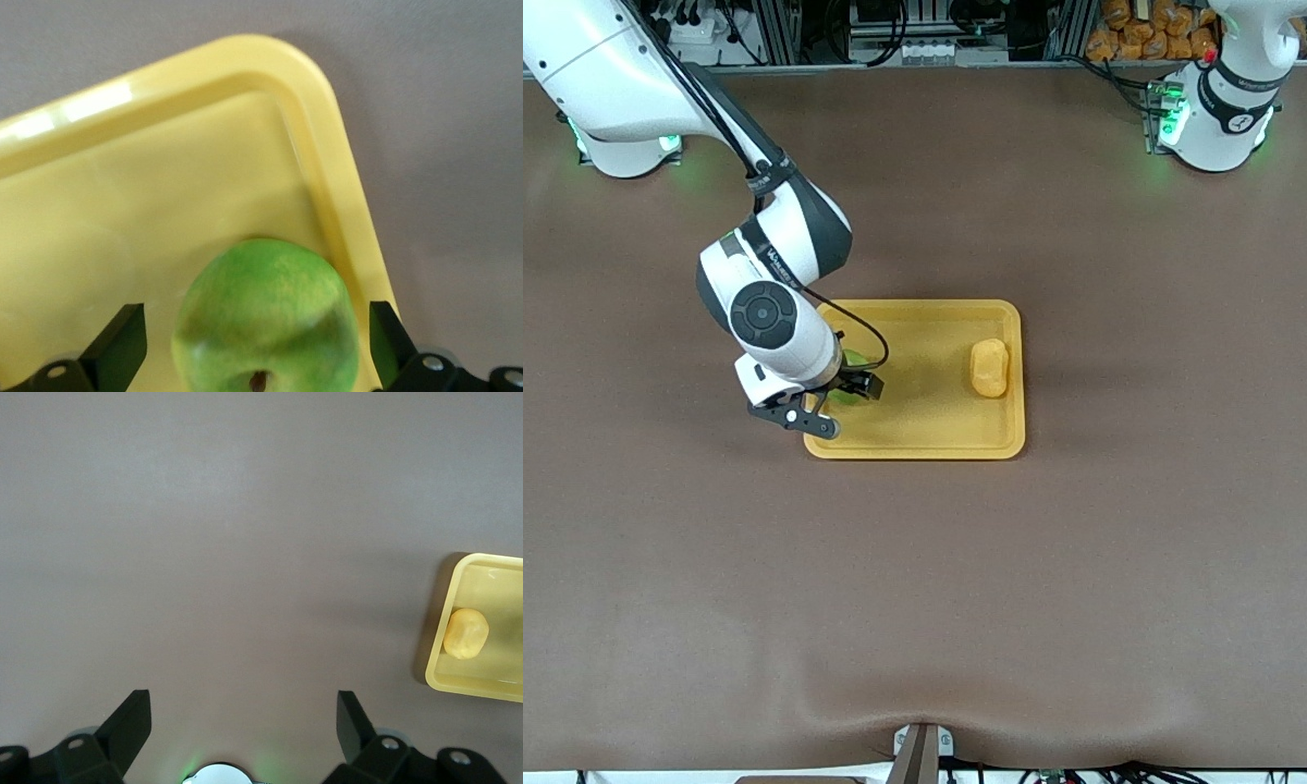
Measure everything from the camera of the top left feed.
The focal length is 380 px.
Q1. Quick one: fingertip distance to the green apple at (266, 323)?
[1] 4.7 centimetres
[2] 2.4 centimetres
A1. [2]

